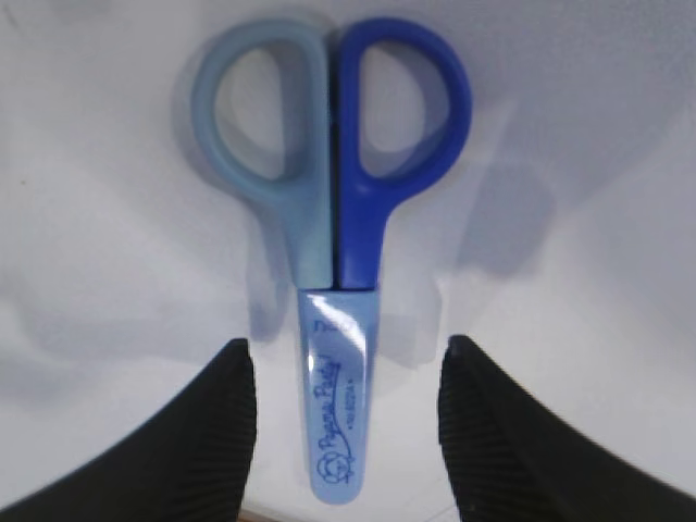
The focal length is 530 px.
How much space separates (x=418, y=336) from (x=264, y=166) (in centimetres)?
5.5

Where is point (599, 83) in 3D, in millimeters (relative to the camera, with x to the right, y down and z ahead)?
(48, -30, 103)

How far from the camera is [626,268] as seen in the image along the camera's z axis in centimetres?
12.1

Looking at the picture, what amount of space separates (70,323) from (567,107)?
11.9cm

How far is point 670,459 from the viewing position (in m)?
0.146

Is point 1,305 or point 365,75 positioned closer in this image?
point 365,75

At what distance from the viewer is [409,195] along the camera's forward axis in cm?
10.8

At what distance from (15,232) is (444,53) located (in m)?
0.096

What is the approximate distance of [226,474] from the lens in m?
0.094

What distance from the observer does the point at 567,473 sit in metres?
0.069

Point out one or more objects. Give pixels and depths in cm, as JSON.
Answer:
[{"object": "small blue scissors", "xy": [333, 223], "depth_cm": 11.1}]

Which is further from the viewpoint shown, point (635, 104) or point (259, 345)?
point (259, 345)

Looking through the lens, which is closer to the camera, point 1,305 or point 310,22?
point 310,22

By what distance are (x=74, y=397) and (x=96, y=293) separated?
3.3 cm

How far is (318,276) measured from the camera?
114 mm

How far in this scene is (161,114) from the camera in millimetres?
104

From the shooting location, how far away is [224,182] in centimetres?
11.0

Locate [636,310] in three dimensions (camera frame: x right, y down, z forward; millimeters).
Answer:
(67, 16, 126)
